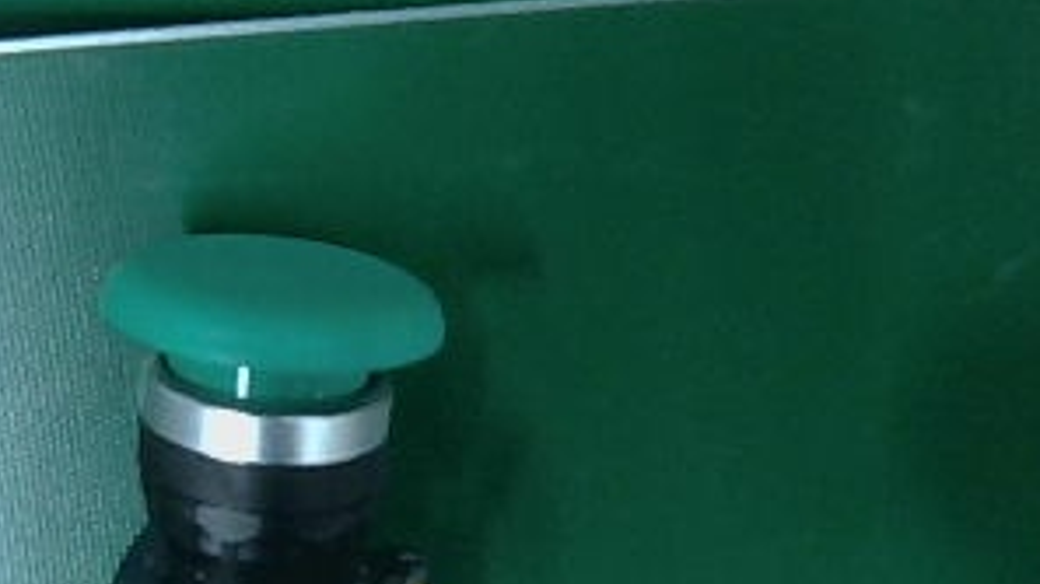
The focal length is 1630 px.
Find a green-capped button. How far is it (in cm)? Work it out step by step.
Location: (267, 323)
Opposite edges: (110, 321), (439, 321)
Apparent span = 439 − 110 = 329 px
True span ≈ 3.7 cm
Distance = focal length × true span / apparent span = 1630 × 3.7 / 329 = 18.3 cm
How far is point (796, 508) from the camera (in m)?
0.202
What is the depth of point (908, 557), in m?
0.203
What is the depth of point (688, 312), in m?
0.197
